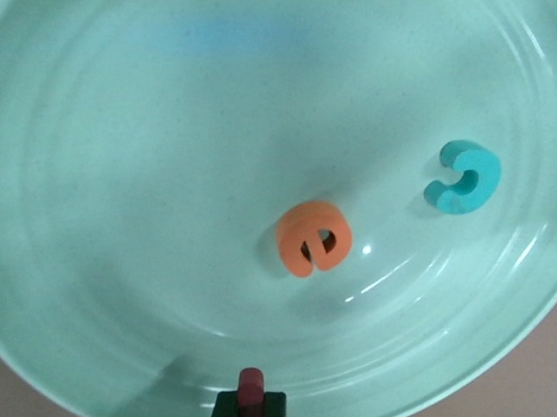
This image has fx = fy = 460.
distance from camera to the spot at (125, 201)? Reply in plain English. About 5.4 inches from the camera.
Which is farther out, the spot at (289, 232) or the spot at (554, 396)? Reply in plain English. I think the spot at (554, 396).
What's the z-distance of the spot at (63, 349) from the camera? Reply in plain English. 5.7 inches or so.
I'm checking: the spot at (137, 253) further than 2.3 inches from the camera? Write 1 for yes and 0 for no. 1
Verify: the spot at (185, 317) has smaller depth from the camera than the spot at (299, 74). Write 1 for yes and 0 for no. 0
